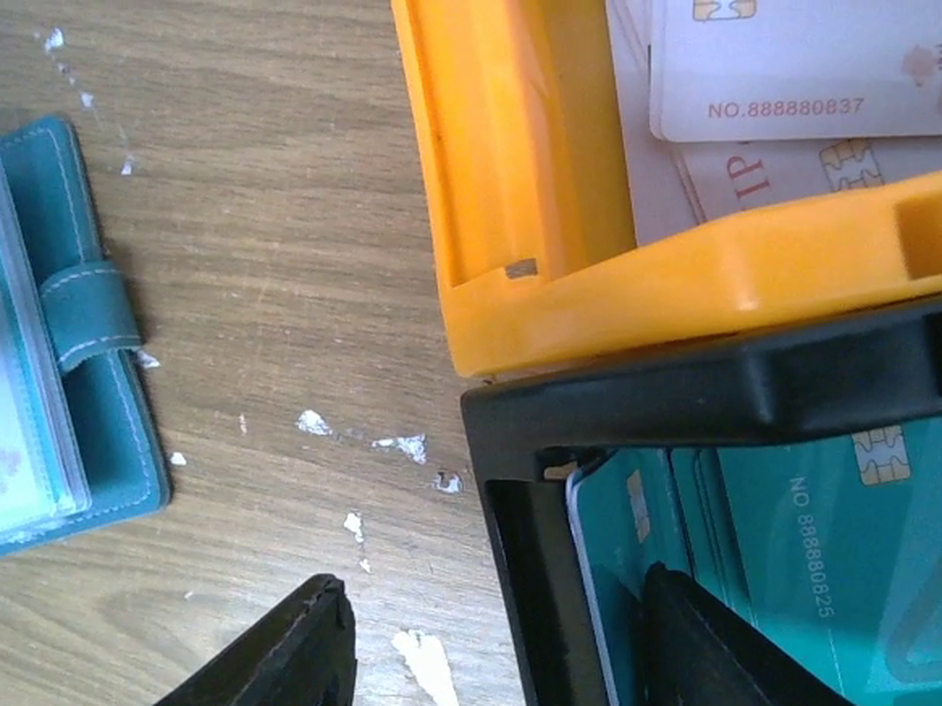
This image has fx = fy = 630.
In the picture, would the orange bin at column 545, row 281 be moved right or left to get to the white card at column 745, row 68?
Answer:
right
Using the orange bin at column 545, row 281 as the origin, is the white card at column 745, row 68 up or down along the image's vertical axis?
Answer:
up
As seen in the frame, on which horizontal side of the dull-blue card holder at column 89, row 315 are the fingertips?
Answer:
right
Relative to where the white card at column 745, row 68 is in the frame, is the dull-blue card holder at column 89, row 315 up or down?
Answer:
down
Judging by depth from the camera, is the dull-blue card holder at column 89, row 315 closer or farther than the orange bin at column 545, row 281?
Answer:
farther
